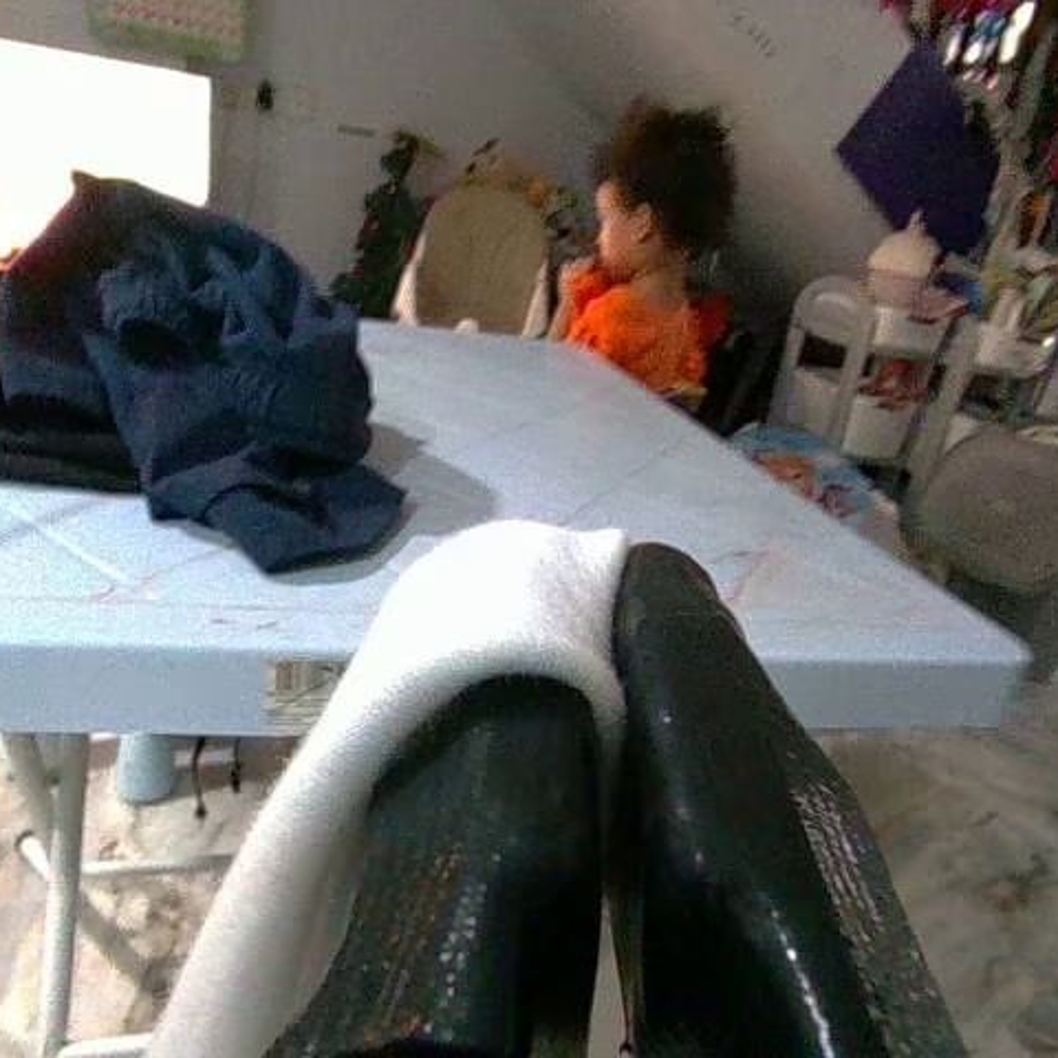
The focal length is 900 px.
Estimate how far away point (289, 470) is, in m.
0.459
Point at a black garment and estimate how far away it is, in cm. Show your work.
Position in the image: (148, 314)
Endpoints: (37, 239), (394, 524)
Size in pixels = √((394 − 37)² + (524 − 239)²) = 457 px
Real size ≈ 25.2 cm
Distance = focal length × real size / size in pixels = 900 × 25.2 / 457 = 49.6 cm
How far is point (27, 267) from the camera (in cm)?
47.9
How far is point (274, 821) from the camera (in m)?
0.068
